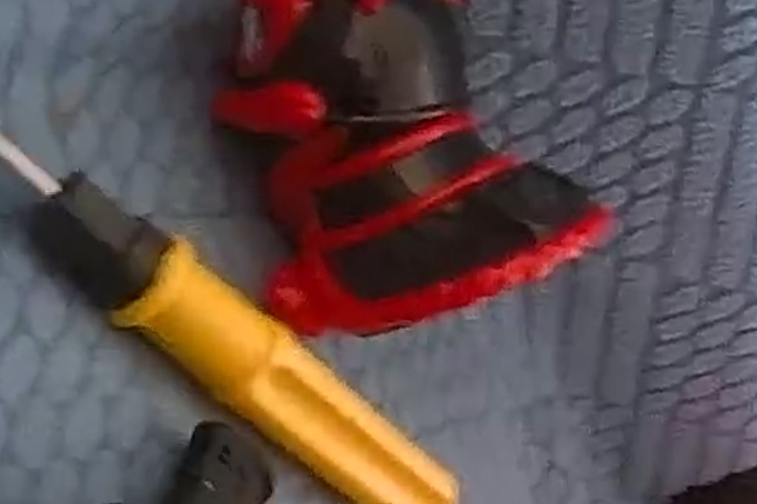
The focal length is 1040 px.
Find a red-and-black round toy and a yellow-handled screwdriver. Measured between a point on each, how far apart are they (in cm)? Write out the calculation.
Red-and-black round toy: at (405, 220), depth ≈ 21.0 cm
Yellow-handled screwdriver: at (136, 269), depth ≈ 18.7 cm
Difference across the image ≈ 5.3 cm
Depth difference = 21.0 - 18.7 = 2.3 cm
Distance = √(difference across the image² + depth difference²) = √(5.3² + 2.3²) = 5.8 cm
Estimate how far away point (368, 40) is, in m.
0.215
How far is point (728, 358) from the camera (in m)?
0.302
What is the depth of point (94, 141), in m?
0.205
